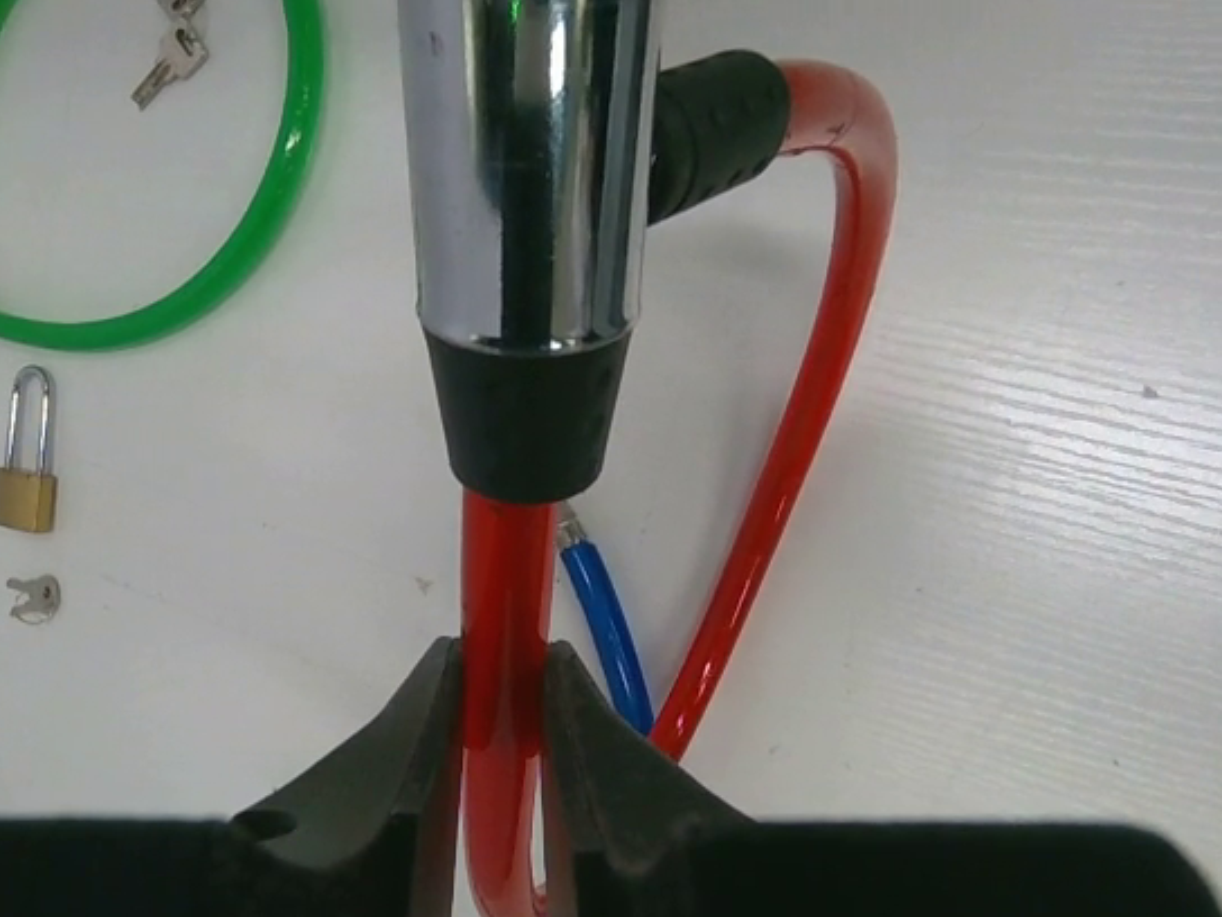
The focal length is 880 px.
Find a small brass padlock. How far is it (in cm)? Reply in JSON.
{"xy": [25, 495], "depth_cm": 38.4}
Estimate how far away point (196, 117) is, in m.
0.343
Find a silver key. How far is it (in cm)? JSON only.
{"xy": [185, 52], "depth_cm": 33.7}
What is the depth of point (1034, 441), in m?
0.242
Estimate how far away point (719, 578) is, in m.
0.279
